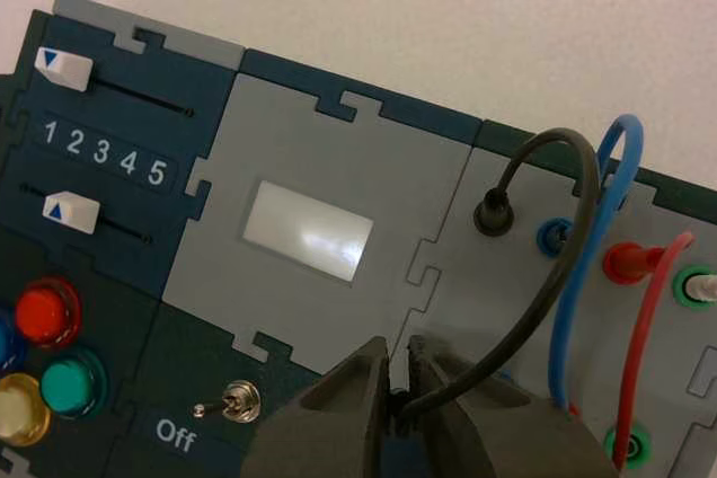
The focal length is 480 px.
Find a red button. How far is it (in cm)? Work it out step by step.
Position in the image: (47, 304)
Edge pixels: (47, 277), (47, 346)
Size in the image = 346 - 277 = 69 px
True size ≈ 3.0 cm
Depth = focal length · true size / size in the image = 480 · 3.0 / 69 = 20.9 cm
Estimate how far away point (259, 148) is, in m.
0.188
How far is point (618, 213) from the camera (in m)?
0.158
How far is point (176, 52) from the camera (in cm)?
19.6
